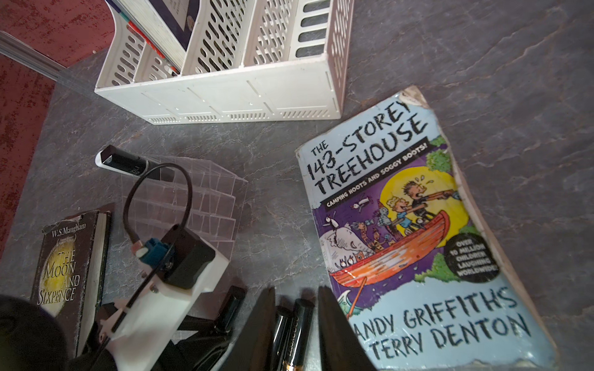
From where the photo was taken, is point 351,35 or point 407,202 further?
point 351,35

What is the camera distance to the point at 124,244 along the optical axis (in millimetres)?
321

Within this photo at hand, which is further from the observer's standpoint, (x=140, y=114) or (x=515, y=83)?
(x=140, y=114)

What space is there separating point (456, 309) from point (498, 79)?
0.20 metres

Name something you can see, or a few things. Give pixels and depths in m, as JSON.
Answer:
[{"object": "dark book", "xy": [71, 257], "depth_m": 0.327}, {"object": "light-blue paperback", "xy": [418, 225], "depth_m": 0.167}]

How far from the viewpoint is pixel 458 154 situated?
19.6cm

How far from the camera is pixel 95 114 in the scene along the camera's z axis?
0.44m

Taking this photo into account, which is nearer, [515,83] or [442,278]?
[442,278]

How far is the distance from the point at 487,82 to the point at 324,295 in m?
0.25

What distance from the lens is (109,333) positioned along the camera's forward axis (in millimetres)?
141

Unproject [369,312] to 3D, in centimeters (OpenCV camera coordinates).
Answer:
(6.3, 10.1, 17.1)

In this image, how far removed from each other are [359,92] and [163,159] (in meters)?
0.31

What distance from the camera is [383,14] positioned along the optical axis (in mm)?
259

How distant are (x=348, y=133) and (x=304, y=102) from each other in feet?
0.19

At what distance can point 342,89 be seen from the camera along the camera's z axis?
24.1cm

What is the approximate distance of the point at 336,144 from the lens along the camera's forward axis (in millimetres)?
212

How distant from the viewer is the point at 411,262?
0.17 meters

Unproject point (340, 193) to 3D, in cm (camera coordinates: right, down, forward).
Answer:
(4.6, 1.1, 20.3)
